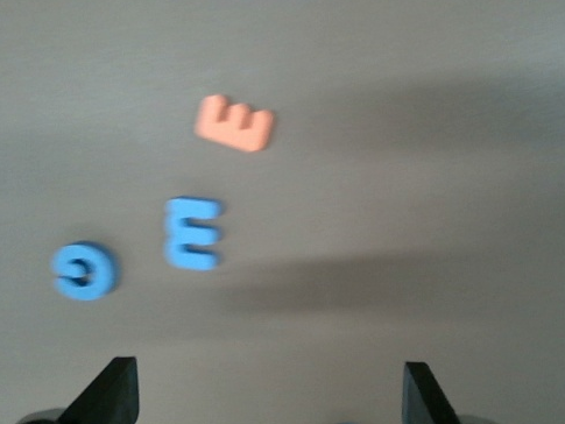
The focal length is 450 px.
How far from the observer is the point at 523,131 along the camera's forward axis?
207 mm

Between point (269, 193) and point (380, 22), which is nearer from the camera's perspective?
point (380, 22)

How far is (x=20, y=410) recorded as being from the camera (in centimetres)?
27.8

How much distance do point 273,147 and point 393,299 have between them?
0.328ft

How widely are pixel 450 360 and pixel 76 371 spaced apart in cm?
21.3

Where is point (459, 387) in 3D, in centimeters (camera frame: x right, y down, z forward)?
(9.6, 9.5, 24.0)

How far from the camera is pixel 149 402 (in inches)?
10.47

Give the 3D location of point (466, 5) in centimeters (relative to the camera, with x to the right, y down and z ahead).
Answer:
(8.3, -9.3, 19.8)

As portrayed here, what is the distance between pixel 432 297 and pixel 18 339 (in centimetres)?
23.6

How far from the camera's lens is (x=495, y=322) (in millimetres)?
229

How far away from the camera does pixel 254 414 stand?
0.26 metres

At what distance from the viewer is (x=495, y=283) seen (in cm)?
22.5

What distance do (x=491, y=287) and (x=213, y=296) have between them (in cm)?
14.5

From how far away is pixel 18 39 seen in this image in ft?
0.74

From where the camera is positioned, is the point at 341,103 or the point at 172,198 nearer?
the point at 341,103

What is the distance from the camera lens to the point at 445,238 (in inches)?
8.77

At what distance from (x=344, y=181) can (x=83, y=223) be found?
5.54 inches

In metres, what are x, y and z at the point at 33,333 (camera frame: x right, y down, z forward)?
(-0.144, 0.070, 0.265)

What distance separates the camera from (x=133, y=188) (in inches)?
9.34

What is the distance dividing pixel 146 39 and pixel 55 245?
0.397 ft
